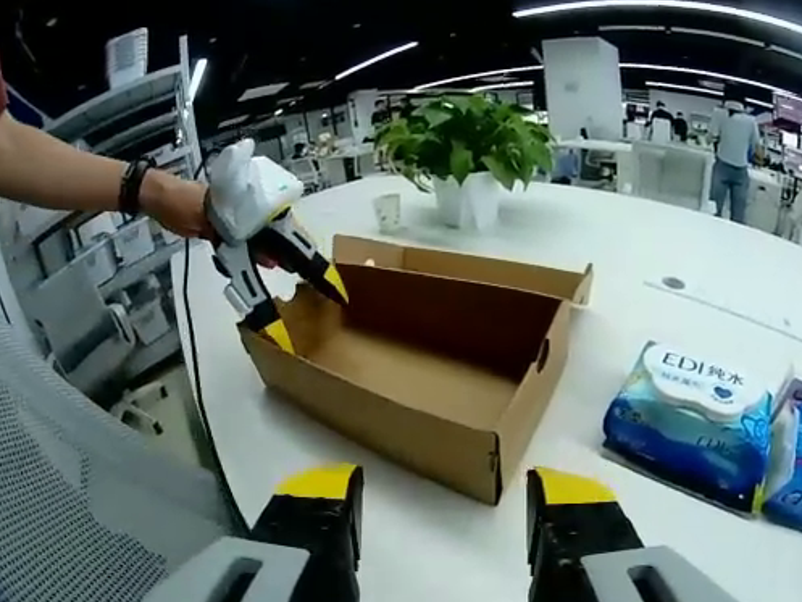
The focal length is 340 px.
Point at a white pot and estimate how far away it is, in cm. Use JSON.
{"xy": [467, 204], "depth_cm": 70.6}
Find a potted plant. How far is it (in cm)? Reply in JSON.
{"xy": [467, 147], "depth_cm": 60.2}
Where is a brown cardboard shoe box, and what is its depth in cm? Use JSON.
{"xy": [434, 372], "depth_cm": 34.7}
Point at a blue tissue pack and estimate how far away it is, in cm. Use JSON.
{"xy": [689, 417], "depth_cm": 18.7}
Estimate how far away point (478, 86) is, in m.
4.974
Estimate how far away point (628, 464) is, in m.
0.224
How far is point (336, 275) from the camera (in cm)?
35.5
